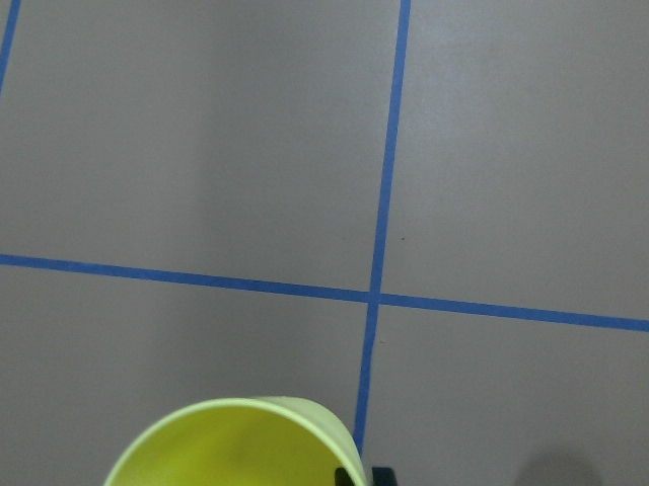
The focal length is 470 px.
Give the depth of the spot at pixel x=185, y=441 relative to the camera. Give it in inches. Round it. Maybe 7 inches.
Guess how far the spot at pixel x=482, y=279 is from the lens. Give it in inches. Round it. About 17 inches from the camera.
Give me the depth of the spot at pixel x=19, y=226. Give it in inches. Round it. 18 inches.
Compute the depth of the spot at pixel x=61, y=45 in camera coordinates. Give it in inches. Round it. I'd say 19 inches.
